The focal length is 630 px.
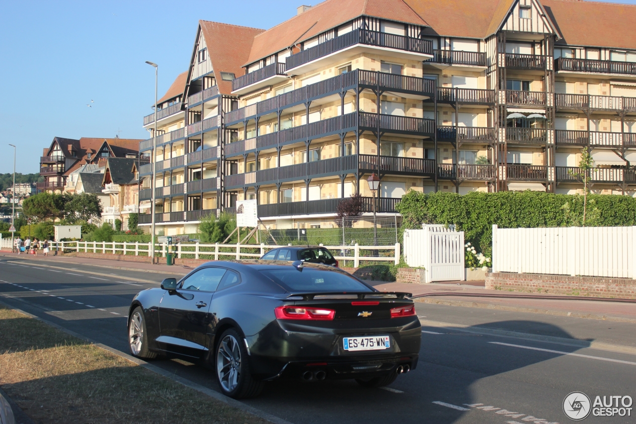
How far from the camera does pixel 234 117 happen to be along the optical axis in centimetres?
5319

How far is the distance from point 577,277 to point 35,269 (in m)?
29.9

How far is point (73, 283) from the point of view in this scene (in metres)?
24.8

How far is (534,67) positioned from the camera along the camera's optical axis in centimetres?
4572

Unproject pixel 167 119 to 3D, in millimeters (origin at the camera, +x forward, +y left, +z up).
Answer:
(66312, 15830, 9786)

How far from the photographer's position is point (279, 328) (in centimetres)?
607

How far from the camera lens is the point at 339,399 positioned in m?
6.69

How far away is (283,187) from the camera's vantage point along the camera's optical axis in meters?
48.2

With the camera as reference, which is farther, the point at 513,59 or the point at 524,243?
the point at 513,59

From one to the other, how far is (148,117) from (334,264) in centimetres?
5193

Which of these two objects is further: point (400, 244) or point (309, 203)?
point (309, 203)

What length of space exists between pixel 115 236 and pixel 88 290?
136 ft

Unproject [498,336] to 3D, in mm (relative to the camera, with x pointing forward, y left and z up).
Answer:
(11617, -3332, -2292)

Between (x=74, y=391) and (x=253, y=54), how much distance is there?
51895 mm

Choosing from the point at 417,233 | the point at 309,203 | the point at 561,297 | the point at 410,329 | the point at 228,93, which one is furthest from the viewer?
the point at 228,93

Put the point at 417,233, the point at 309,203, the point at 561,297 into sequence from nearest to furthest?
1. the point at 561,297
2. the point at 417,233
3. the point at 309,203

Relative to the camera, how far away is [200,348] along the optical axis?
709 cm

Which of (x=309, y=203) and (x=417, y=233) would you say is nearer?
(x=417, y=233)

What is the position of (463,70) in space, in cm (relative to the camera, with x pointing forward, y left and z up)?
(4647, -1076, 1041)

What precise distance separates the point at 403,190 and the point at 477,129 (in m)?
8.35

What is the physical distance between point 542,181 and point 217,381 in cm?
4255

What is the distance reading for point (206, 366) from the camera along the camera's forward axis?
7.00 meters

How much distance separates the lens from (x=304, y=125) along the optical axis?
4409 centimetres
